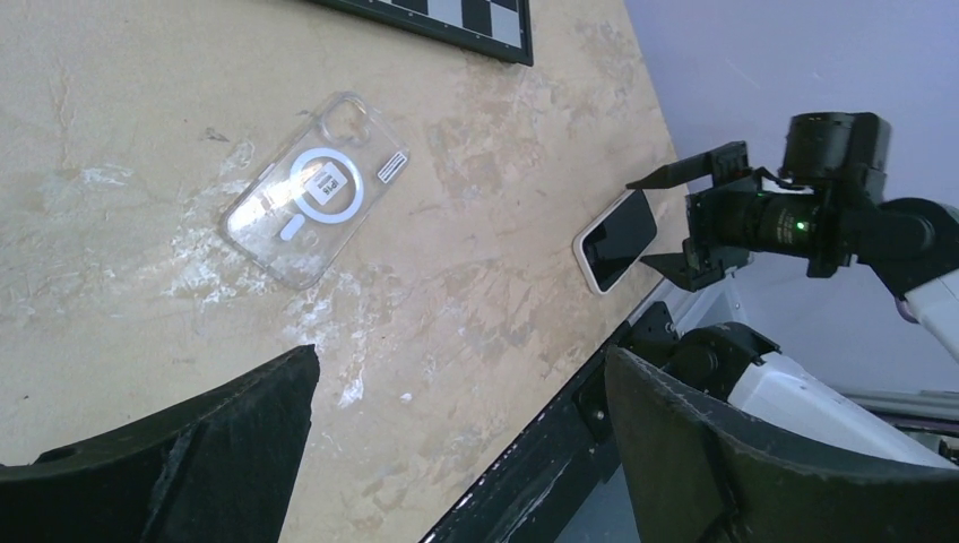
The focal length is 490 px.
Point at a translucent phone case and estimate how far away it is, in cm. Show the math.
Position in the image: (297, 214)
Edge pixels: (277, 155), (361, 223)
Span in pixels = √((361 − 277)² + (223 − 155)²) = 108 px
Physical span ≈ 7.6 cm
Depth = focal length × physical span / span in pixels = 490 × 7.6 / 108 = 34.5 cm
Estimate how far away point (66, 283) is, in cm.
27.1
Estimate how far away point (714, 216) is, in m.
0.48
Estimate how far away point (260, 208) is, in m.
0.34
